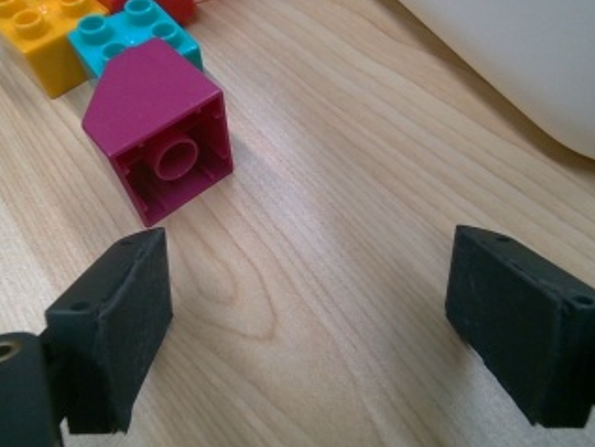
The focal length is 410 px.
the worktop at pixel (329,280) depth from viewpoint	4.2 inches
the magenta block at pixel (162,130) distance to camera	3.9 inches
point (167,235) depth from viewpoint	4.4 inches
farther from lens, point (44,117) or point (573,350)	point (44,117)
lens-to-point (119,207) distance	4.5 inches
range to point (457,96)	5.7 inches
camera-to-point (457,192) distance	4.9 inches
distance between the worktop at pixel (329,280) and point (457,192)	1.9 inches
